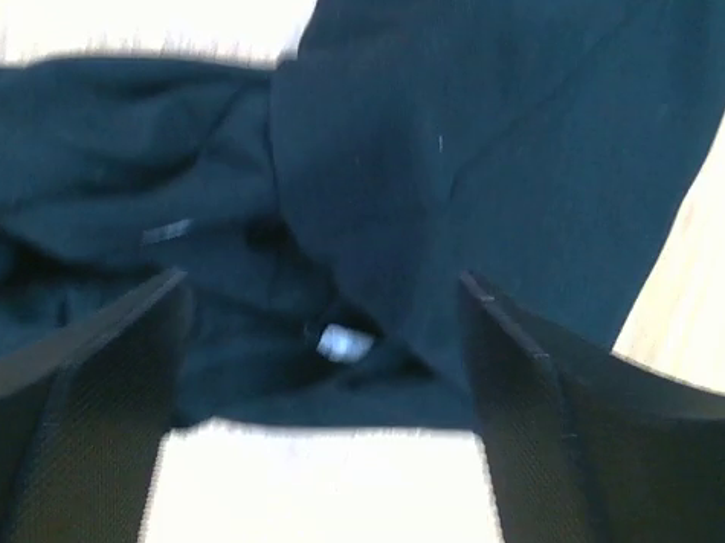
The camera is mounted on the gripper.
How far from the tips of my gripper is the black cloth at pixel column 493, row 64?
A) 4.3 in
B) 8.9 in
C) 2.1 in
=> A
